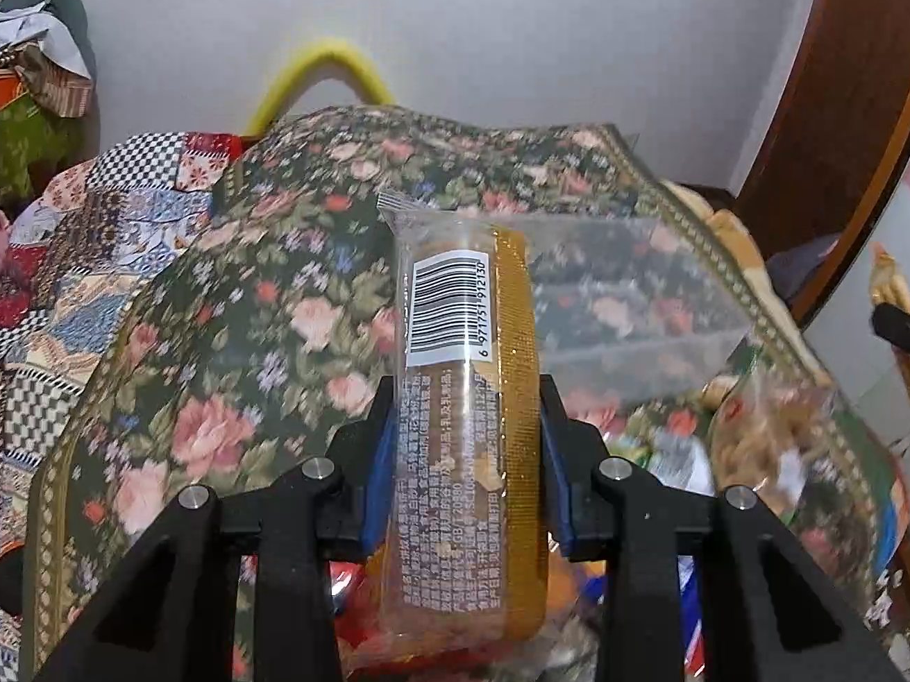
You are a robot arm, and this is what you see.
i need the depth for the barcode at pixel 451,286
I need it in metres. 0.109
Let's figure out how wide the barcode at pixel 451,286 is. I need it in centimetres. 2.1
